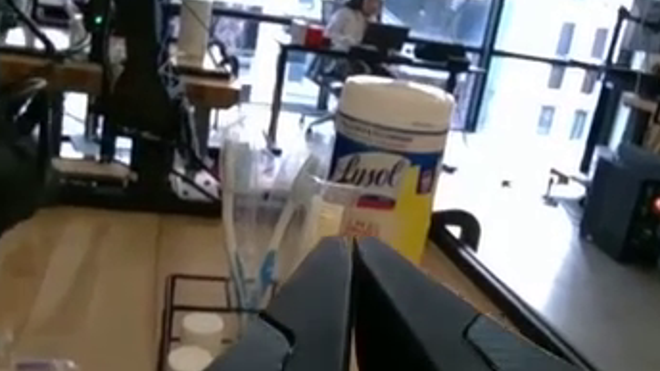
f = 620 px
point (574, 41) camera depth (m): 5.1
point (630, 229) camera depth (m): 3.3
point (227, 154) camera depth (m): 0.4
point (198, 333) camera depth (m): 0.3
